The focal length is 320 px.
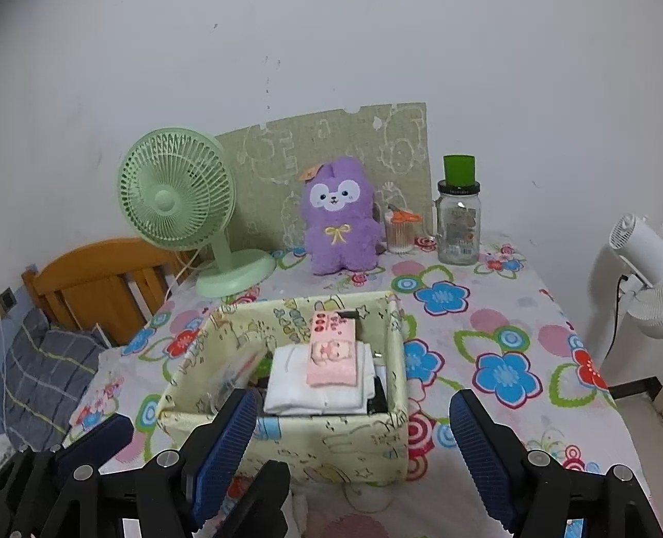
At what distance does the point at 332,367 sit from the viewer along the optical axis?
243 mm

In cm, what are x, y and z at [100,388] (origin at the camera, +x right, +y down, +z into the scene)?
(-37.2, 17.2, 38.1)

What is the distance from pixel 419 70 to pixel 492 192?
0.290 metres

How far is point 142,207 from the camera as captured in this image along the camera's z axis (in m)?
0.450

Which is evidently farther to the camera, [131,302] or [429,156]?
[131,302]

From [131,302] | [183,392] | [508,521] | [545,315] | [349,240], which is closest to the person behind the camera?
[508,521]

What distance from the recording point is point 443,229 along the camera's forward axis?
50.6 cm

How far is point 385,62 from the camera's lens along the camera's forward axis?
0.507 m

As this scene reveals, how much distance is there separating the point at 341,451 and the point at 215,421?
0.138m

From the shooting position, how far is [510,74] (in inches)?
18.39

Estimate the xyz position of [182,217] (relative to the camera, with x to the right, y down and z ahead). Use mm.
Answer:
(-236, -86, 462)

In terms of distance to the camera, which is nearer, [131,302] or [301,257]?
[301,257]

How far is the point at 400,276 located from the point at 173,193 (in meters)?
0.389

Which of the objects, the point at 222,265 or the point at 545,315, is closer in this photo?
the point at 545,315

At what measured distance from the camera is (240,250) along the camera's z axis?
0.698 m

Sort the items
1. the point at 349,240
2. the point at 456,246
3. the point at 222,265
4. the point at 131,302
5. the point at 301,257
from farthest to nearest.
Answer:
the point at 131,302 > the point at 301,257 > the point at 222,265 > the point at 349,240 > the point at 456,246

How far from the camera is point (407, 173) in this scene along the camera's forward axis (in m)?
0.606

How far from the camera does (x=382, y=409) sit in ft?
0.778

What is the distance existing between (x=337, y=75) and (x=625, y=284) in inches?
28.68

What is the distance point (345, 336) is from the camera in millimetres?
270

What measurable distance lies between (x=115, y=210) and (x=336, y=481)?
851 millimetres

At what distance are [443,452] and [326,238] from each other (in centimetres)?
39.4

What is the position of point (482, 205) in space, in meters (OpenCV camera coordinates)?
(0.312, -0.142, 0.606)
